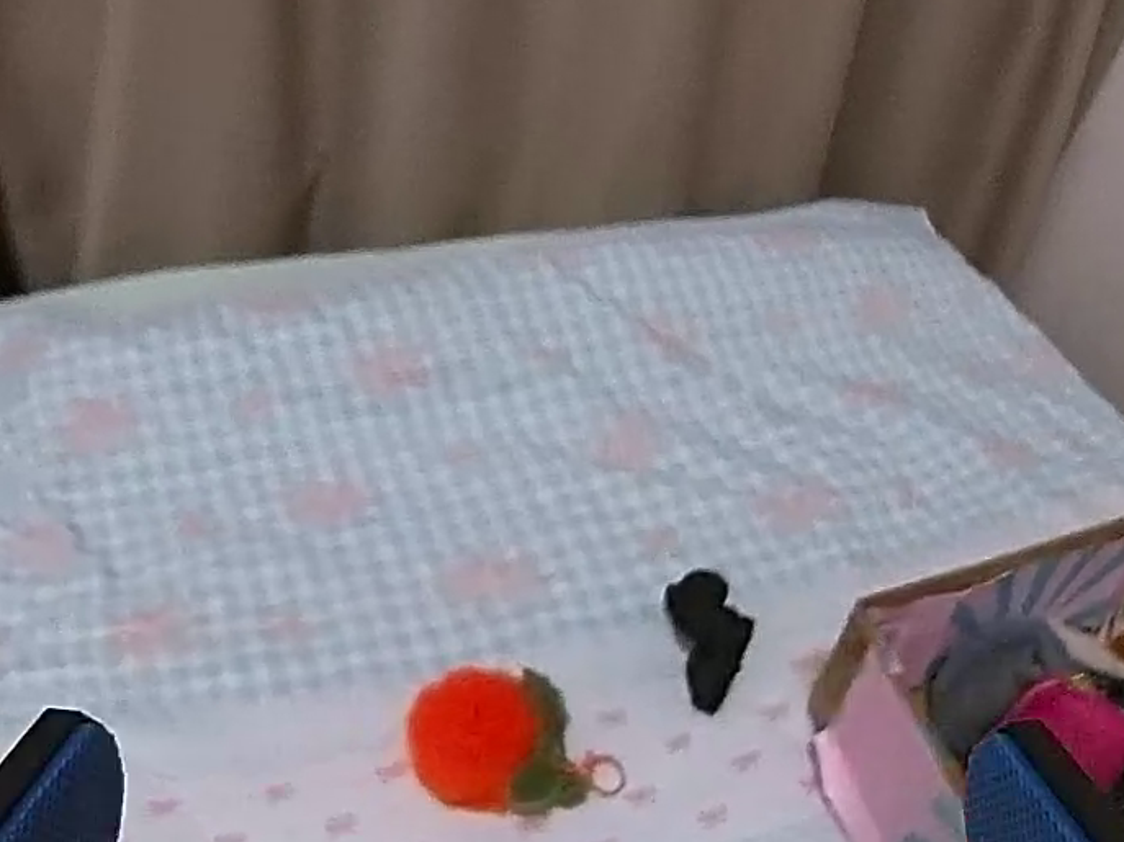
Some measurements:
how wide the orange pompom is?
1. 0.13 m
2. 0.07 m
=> 2
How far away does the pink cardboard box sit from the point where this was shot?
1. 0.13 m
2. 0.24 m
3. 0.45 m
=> 3
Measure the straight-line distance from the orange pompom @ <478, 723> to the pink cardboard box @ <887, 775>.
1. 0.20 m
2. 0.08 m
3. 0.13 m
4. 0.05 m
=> 1
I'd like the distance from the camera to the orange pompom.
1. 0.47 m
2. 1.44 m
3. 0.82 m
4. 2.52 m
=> 1
